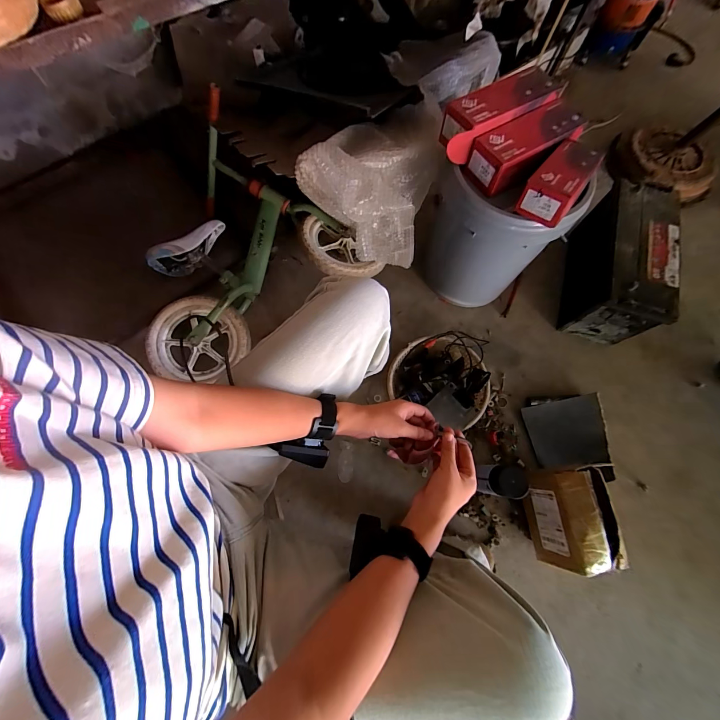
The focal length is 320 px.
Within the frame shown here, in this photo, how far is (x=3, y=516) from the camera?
0.515 ft

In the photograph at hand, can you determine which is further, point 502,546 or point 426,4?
point 426,4

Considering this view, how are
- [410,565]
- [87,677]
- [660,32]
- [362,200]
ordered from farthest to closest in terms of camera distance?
[660,32] → [362,200] → [410,565] → [87,677]

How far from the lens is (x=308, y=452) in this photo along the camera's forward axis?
440mm

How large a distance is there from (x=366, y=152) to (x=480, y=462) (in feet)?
2.585

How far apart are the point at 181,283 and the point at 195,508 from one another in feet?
2.902

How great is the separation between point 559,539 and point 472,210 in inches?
28.31

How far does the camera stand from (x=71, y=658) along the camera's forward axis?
0.510 ft

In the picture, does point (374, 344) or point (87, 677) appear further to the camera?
point (374, 344)

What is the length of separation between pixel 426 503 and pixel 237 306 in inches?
28.91

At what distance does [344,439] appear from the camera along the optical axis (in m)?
0.843

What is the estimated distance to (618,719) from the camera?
666mm

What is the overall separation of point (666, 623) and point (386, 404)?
2.945 feet

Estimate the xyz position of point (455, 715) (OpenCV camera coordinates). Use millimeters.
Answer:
(91, 339, 305)

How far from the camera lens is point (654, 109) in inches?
50.03

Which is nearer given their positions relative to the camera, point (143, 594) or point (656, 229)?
point (143, 594)

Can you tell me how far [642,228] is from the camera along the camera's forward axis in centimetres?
82.9

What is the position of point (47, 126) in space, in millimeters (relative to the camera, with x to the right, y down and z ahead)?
(-990, -742, 1014)

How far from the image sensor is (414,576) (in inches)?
14.13

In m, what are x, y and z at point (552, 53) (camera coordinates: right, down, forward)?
(0.681, -1.083, 1.130)

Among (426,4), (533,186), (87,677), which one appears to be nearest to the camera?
(87,677)

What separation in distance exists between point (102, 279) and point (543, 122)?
1222 mm

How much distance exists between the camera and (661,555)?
78.3cm
